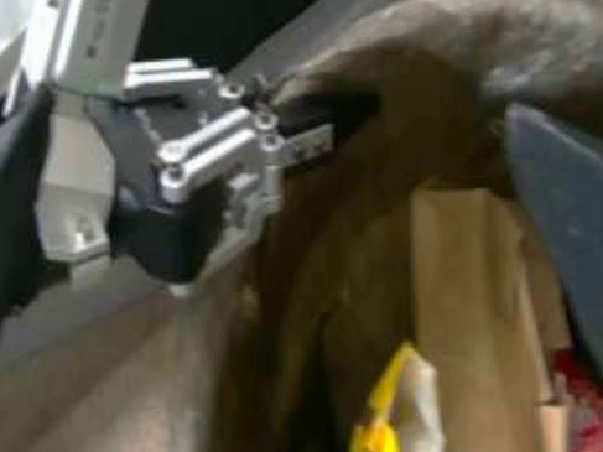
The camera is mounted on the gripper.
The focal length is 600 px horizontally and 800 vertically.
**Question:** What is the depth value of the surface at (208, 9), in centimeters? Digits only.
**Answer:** 60.7

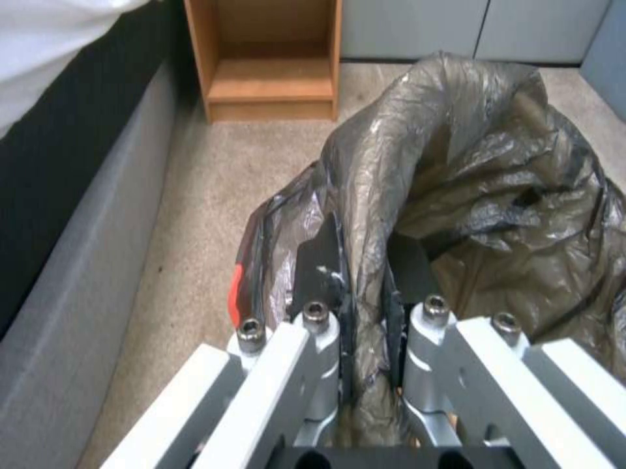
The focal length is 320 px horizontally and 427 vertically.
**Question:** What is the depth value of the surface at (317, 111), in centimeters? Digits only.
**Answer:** 98.1

